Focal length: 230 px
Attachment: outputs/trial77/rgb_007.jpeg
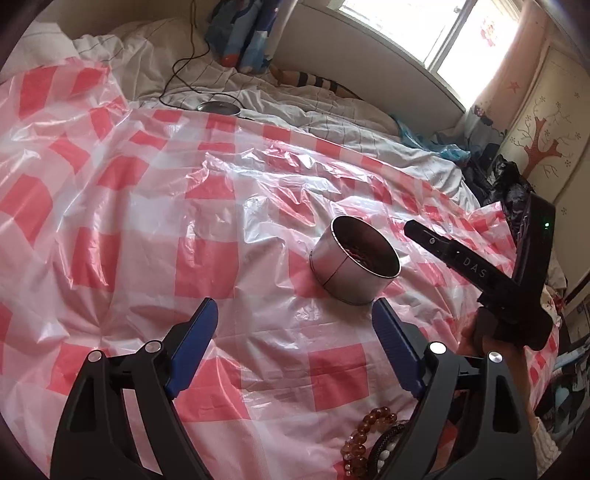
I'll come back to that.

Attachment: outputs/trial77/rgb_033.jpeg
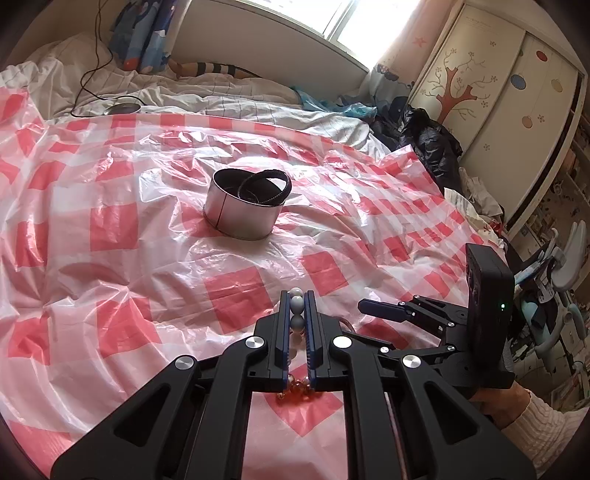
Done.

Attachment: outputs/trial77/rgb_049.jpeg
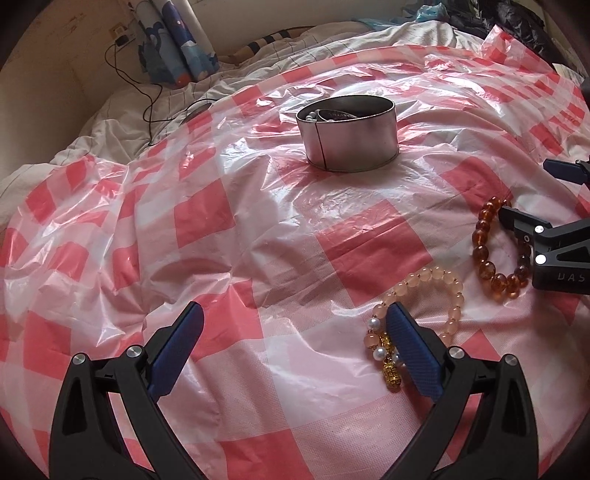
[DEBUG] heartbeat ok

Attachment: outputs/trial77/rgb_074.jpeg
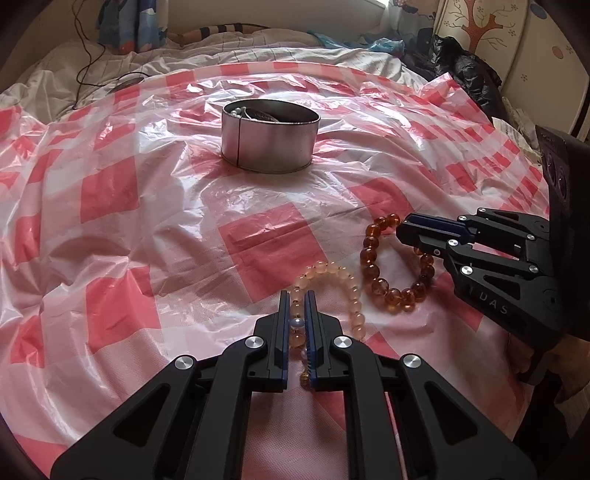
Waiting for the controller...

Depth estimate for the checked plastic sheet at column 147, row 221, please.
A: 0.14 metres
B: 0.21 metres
A
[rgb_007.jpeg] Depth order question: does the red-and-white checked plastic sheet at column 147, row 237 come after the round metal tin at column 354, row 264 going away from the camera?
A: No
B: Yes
A
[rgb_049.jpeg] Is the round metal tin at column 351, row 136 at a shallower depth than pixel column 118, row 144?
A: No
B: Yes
B
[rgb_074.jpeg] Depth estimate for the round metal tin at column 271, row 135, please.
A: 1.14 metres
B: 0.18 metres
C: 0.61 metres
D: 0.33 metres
B
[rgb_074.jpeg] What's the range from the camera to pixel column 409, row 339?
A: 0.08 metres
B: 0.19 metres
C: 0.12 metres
C
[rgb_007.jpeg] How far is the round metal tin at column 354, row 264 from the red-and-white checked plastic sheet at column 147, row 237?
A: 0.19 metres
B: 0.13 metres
A
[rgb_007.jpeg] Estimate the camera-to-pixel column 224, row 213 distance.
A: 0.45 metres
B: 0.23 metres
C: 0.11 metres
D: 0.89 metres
B
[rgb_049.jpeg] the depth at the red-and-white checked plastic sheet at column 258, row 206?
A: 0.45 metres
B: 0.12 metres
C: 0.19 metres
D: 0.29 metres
C
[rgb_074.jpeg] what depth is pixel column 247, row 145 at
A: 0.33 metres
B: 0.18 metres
B
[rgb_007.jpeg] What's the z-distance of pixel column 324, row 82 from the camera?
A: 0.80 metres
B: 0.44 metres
A
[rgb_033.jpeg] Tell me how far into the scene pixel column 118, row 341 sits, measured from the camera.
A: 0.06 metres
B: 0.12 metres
B
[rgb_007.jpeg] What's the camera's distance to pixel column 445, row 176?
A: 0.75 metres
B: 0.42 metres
A
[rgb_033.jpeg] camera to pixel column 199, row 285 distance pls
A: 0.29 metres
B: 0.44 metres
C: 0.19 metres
C
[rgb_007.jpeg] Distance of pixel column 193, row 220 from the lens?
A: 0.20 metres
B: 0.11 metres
A
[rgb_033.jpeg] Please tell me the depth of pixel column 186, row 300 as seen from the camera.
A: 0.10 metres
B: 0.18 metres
B
